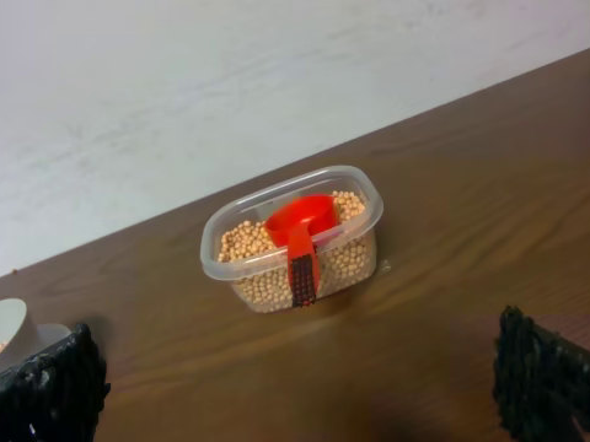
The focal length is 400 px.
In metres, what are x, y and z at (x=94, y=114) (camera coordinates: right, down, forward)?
(-0.277, -0.147, 0.542)

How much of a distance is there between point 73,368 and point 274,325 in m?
0.268

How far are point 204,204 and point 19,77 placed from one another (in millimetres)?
291

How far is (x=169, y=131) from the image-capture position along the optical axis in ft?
1.869

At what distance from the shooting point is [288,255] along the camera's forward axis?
0.284m

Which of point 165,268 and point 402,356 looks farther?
point 165,268

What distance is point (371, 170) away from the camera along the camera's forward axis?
521mm

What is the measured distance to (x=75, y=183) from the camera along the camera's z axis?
0.583 meters

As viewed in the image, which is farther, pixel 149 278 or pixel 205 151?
pixel 205 151

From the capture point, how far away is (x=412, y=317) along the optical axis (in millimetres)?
305

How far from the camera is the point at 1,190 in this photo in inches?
22.47

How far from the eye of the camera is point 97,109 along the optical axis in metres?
0.541

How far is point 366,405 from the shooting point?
0.850 feet

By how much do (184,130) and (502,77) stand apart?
488 mm

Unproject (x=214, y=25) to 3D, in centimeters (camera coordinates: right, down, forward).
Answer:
(-10.5, -25.6, 51.5)

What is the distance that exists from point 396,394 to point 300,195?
206 mm

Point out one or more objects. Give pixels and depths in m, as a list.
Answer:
- tub (349,259): 0.329 m

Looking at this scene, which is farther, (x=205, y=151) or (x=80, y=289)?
(x=205, y=151)
